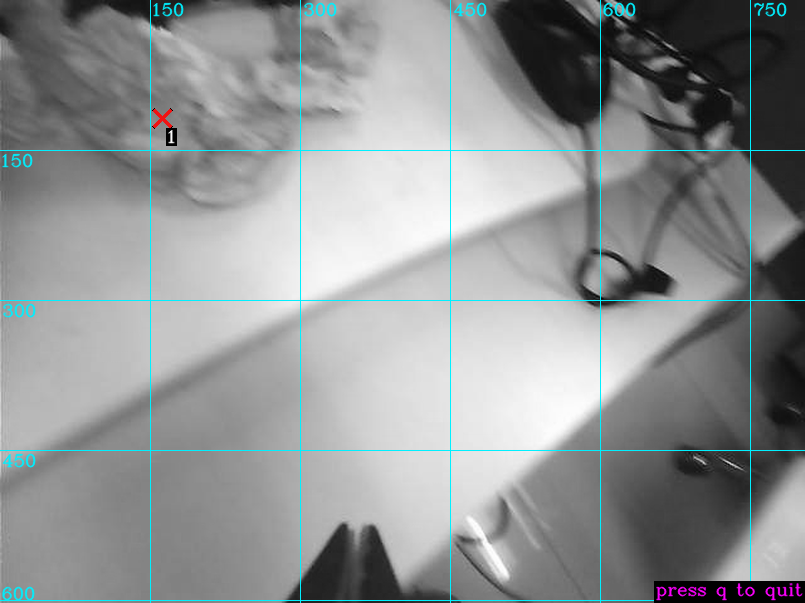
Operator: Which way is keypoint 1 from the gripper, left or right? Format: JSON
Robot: {"result": "left"}
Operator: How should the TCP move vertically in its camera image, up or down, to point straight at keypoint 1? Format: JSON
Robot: {"result": "up"}
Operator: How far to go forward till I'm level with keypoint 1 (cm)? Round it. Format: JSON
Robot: {"result_cm": 18}
